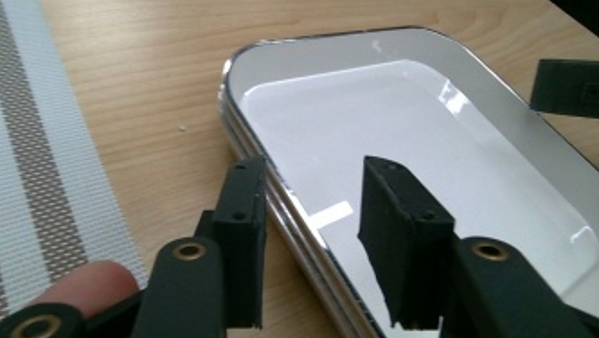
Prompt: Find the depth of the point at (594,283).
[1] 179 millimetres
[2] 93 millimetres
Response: [1]

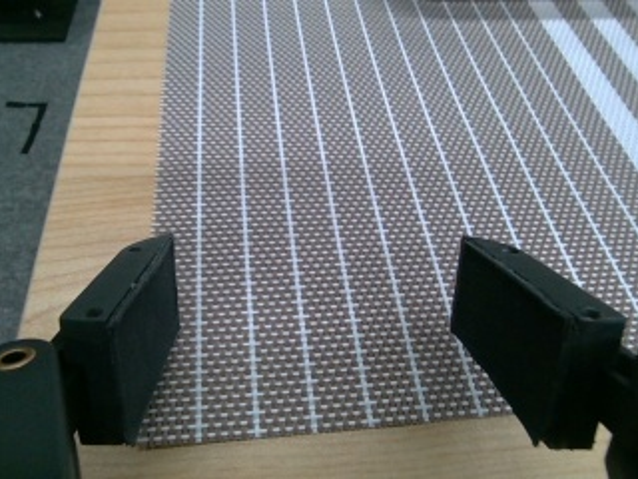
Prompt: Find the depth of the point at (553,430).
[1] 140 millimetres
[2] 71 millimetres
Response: [2]

